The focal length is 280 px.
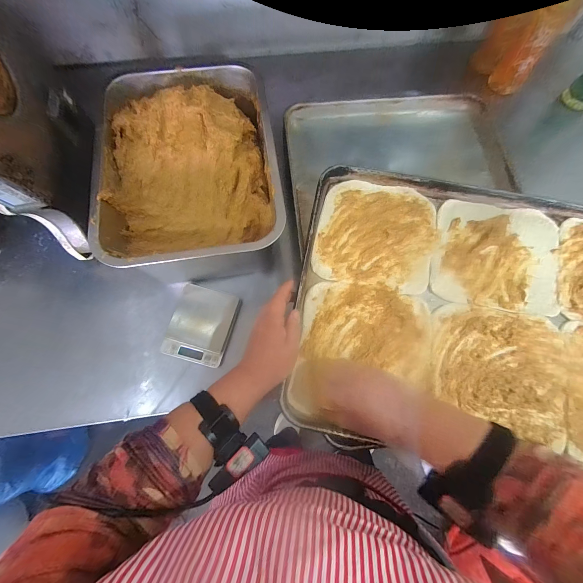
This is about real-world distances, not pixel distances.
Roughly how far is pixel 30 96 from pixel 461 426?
2.085ft

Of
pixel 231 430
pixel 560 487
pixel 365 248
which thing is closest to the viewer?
pixel 560 487

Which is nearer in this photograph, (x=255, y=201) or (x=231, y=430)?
(x=231, y=430)

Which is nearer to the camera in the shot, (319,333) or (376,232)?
(319,333)

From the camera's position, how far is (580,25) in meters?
0.713

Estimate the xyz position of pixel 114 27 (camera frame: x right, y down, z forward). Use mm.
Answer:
(-402, -600, 631)

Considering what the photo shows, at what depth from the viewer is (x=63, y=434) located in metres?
0.932

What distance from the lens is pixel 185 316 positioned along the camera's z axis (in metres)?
0.482

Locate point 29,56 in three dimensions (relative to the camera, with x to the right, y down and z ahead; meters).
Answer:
(-0.352, -0.317, 0.374)

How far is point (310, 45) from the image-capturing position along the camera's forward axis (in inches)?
28.60

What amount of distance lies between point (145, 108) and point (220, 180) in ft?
0.543

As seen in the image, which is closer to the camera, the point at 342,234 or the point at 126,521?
the point at 126,521

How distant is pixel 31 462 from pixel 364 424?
1125mm

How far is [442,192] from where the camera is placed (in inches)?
18.26

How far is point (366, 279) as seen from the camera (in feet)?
1.380

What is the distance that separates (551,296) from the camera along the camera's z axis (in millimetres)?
424

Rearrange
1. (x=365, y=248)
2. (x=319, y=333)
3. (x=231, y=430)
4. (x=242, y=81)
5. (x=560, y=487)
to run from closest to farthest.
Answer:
1. (x=560, y=487)
2. (x=231, y=430)
3. (x=319, y=333)
4. (x=365, y=248)
5. (x=242, y=81)

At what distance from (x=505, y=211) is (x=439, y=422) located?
388 mm

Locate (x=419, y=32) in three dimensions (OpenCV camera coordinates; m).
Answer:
(0.330, -0.667, 0.716)

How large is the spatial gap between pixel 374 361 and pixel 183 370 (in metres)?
0.309

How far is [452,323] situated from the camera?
407mm

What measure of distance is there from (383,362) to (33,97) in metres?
0.589

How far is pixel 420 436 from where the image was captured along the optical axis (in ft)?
0.897
